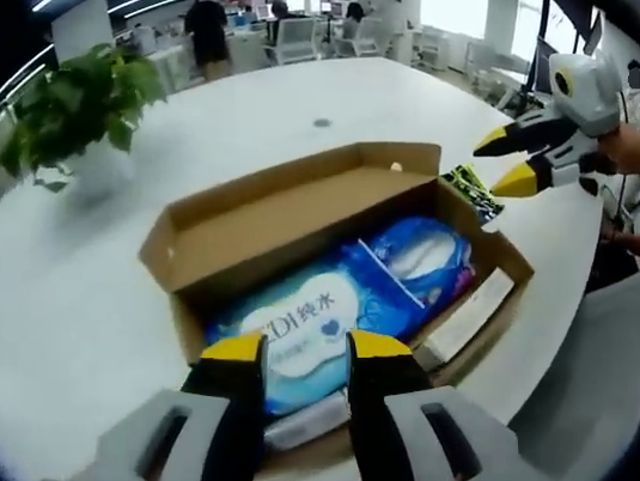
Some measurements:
1. Identify whichever of point (305,46) and point (494,85) lies farther from the camera.
Point (305,46) is deeper.
2. How far does the camera sit from point (463,266)?
Point (463,266) sits about 9.6 in away.
3. i need the depth for point (318,400)
I'd say 7.2 in.
4. What's the z-distance of point (310,326) from the camera?
I'd estimate 8.1 in.
5. Compute the depth of point (389,67) in camera coordinates.
Roughly 34.1 in.
6. Looking at this photo, what's the depth of point (483,47)?
109.8 in from the camera.
